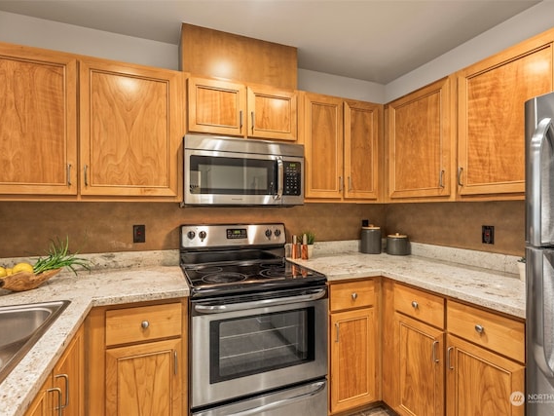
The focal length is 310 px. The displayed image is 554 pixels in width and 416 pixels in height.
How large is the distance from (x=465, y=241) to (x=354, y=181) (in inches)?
34.4

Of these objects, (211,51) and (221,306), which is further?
(211,51)

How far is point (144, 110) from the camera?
180cm

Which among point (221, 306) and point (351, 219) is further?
point (351, 219)

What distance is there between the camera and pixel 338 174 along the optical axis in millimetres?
2339

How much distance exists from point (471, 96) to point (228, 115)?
57.0 inches

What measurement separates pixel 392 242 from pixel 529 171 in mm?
1540

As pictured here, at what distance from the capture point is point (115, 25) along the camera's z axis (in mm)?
1953

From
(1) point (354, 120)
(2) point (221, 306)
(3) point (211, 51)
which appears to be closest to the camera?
(2) point (221, 306)

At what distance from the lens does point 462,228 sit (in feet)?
7.33

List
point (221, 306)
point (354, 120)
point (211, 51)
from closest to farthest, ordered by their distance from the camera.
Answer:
1. point (221, 306)
2. point (211, 51)
3. point (354, 120)

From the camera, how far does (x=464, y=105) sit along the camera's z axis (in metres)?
1.84

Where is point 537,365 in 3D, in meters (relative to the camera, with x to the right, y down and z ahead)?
(0.90, 0.54, 1.08)

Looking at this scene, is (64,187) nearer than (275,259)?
Yes

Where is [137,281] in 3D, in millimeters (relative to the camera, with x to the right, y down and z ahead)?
(-767, 402, 1681)

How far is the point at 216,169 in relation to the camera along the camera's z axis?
192 cm

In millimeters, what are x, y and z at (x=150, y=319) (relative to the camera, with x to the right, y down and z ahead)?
(-619, 542, 1492)

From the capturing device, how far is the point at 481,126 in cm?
175

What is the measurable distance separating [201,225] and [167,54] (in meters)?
1.24

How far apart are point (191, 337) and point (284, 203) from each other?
1.00 metres

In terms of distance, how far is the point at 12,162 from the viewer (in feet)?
5.07

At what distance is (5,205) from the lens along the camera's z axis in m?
1.79

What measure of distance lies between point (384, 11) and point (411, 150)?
92cm
